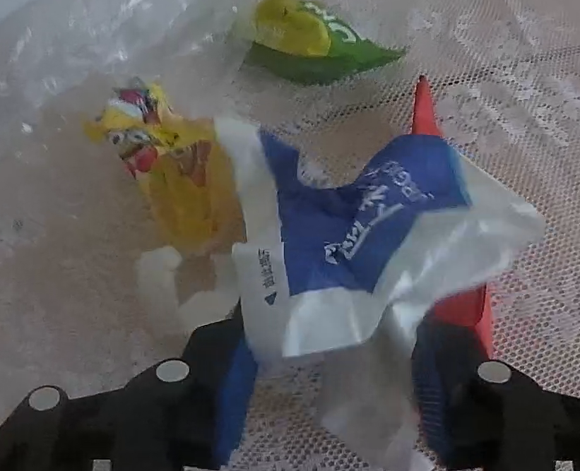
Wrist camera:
the depth at the surface at (163, 380)?
0.081 metres
the depth at the surface at (35, 147)?
0.245 metres
the depth at the surface at (516, 390)?
0.071 metres
the depth at the surface at (152, 295)?
0.181 metres
the depth at the surface at (56, 17)?
0.321 metres
the depth at the surface at (559, 49)?
0.178 metres
